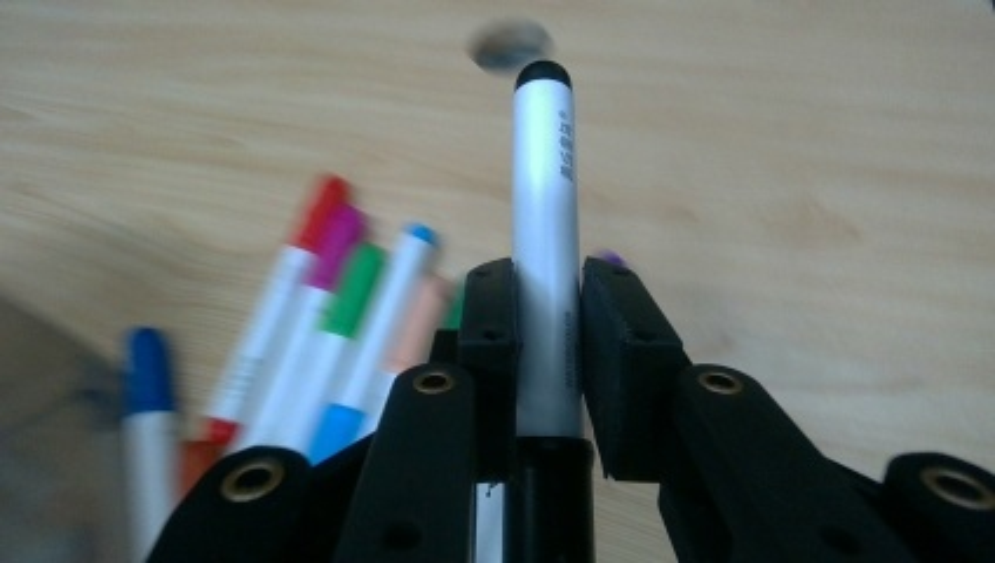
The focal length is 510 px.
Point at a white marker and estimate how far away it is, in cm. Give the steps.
Pixel: (543, 191)
Edges: (512, 249), (575, 248)
Apparent span = sqrt((575 - 512)**2 + (249 - 248)**2) = 63 px
True span ~ 1.4 cm
Depth = focal length * true span / apparent span = 510 * 1.4 / 63 = 11.3 cm
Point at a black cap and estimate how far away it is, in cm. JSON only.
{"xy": [547, 73], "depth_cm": 12.6}
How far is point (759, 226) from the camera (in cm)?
22.6
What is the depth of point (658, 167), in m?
0.249
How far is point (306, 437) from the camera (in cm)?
19.6
